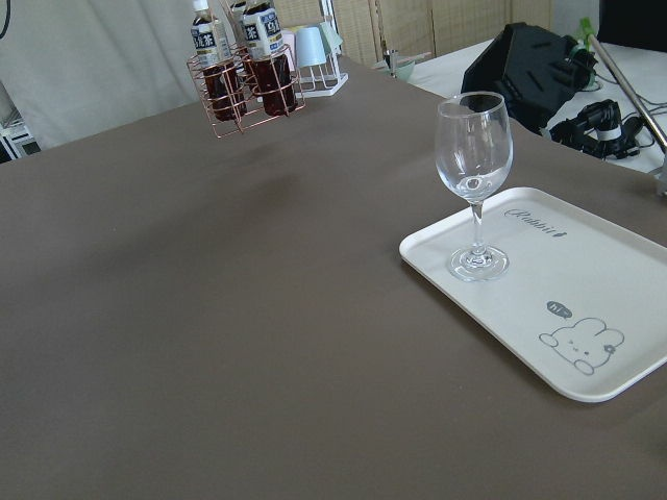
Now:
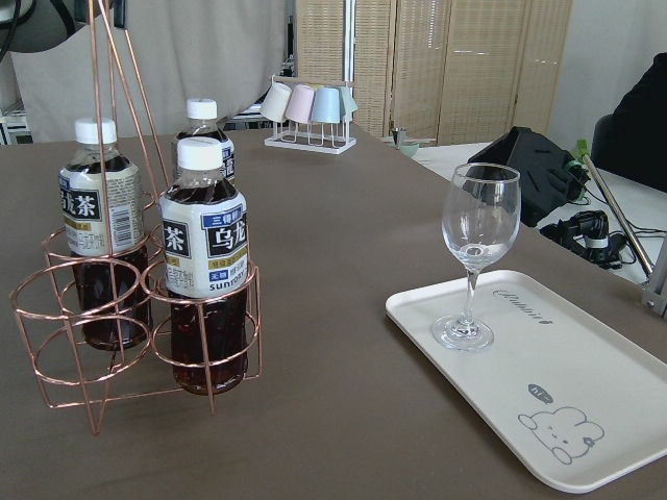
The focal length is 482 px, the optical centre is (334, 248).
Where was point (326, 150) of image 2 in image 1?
[319, 93]
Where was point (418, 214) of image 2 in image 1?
[421, 144]
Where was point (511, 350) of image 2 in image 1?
[527, 271]
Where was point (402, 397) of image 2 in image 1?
[427, 338]
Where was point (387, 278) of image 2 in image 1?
[399, 220]
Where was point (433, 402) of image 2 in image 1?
[456, 338]
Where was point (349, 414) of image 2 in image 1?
[379, 364]
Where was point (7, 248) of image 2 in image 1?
[41, 265]
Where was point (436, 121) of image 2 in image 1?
[430, 28]
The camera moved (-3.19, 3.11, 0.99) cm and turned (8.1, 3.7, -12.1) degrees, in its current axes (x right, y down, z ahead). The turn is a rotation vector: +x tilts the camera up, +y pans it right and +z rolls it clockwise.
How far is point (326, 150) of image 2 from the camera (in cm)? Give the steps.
In image 1: (319, 93)
Lens distortion: small
Without the rotation = (319, 93) rotated by (-8.1, -3.7, 12.1) degrees = (314, 162)
Parallax in x = 314 - 326 = -12 px
Pixels from centre = 314 - 334 = -20 px
Depth = (focal length × move right - pixels from centre × move ahead) / parallax = (482 × (-3.19) - (-20) × 0.99) / (-12) = (-1537.58 - (-19.8)) / (-12) = -1517.78 / (-12) = 126.5 cm
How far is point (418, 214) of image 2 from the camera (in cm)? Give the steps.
In image 1: (421, 144)
Lens distortion: small
Without the rotation = (421, 144) rotated by (-8.1, -3.7, 12.1) degrees = (400, 230)
Parallax in x = 400 - 418 = -18 px
Pixels from centre = 400 - 334 = 66 px
Depth = (focal length × move right - pixels from centre × move ahead) / parallax = (482 × (-3.19) - 66 × 0.99) / (-18) = (-1537.58 - 65.34) / (-18) = -1602.92 / (-18) = 89.1 cm
